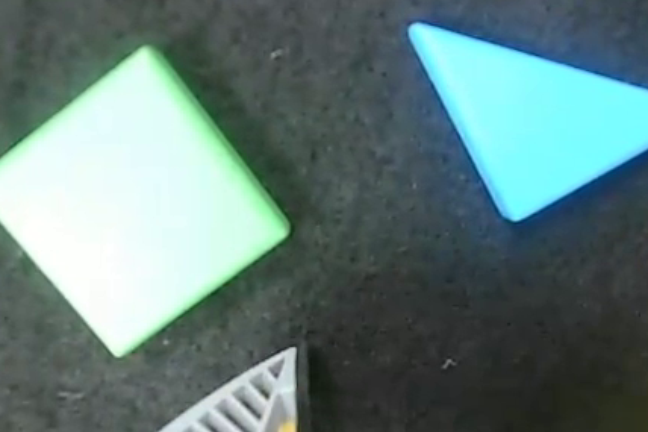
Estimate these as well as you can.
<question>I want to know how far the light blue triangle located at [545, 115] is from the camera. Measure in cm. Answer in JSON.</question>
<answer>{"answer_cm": 10.5}</answer>
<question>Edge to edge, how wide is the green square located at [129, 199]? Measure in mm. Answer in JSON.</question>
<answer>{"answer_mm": 35}</answer>
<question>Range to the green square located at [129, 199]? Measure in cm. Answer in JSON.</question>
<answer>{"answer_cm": 10.6}</answer>
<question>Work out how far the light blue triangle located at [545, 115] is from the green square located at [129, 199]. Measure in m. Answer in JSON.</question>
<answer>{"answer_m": 0.065}</answer>
